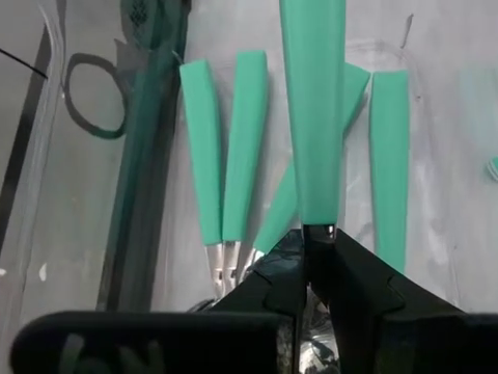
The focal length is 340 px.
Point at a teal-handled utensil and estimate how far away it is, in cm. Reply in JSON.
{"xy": [250, 91], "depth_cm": 18.5}
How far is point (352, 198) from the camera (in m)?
0.167
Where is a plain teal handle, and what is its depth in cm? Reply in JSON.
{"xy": [199, 94], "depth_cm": 18.8}
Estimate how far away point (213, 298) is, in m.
0.161
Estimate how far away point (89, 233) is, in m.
0.187
